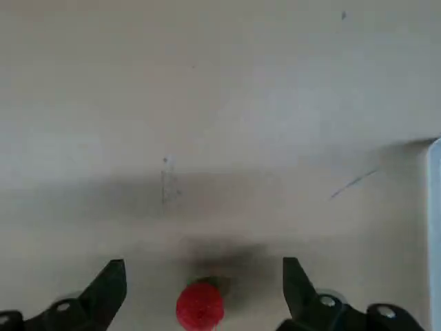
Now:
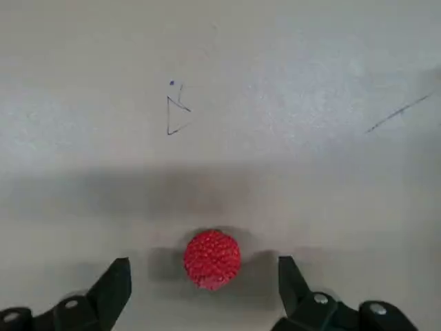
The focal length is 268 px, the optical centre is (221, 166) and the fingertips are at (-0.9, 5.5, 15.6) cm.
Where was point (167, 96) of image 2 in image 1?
[161, 171]
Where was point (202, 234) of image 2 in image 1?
[191, 290]
